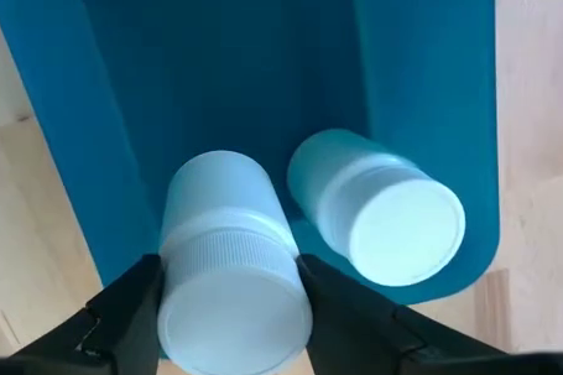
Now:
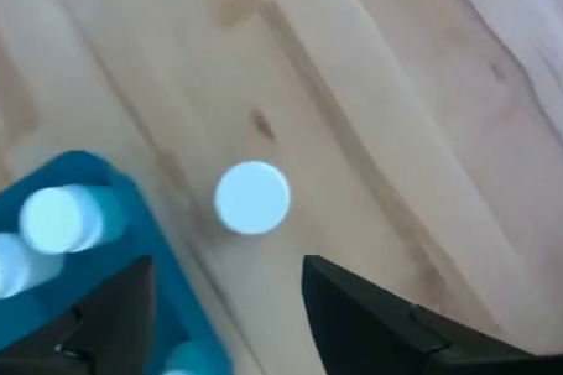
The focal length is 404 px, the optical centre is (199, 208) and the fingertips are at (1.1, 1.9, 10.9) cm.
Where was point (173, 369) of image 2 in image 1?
[373, 155]
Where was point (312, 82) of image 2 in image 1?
out of view
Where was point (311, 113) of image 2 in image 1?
out of view
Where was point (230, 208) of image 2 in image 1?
out of view
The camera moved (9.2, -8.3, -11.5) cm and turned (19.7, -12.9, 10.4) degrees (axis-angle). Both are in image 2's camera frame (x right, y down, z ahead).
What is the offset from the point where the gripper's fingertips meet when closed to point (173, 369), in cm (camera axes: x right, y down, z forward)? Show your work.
Same point in image 1: (373, 155)
Lens distortion: small
Without the rotation = (373, 155) rotated by (-19.7, 12.9, -10.4) degrees = (493, 253)
Parallax in x = 493 - 173 = 320 px
Pixels from centre = 493 - 199 = 294 px
Depth = (focal length × move right - pixels from centre × move ahead) / parallax = (404 × 9.2 - 294 × (-11.5)) / 320 = (3716.8 - (-3381)) / 320 = 7097.8 / 320 = 22.2 cm
Right of the camera = (x - centre x) × depth / focal length = (173 - 199) × 22.2 / 404 = -1.4 cm
Down from the camera = (y - centre y) × depth / focal length = (369 - 208) × 22.2 / 404 = 8.8 cm
Offset = (right, down, depth) - fingertips = (-1.4, 8.8, 22.2) - (1.1, 1.9, 10.9) = (-2.5, 6.9, 11.3) cm
Would the fingertips close on that exact spot? no
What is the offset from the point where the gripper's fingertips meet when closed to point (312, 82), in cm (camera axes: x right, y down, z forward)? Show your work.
Same point in image 1: out of view, so can't triangulate
Estimated depth ≈ 25.9 cm
Right of the camera = (x - centre x) × depth / focal length = (312 - 199) × 25.9 / 404 = 7.2 cm
Down from the camera = (y - centre y) × depth / focal length = (82 - 208) × 25.9 / 404 = -8.1 cm
Offset = (right, down, depth) - fingertips = (7.2, -8.1, 25.9) - (1.1, 1.9, 10.9) = (6.1, -10.0, 15.0) cm
Would the fingertips close on that exact spot? no
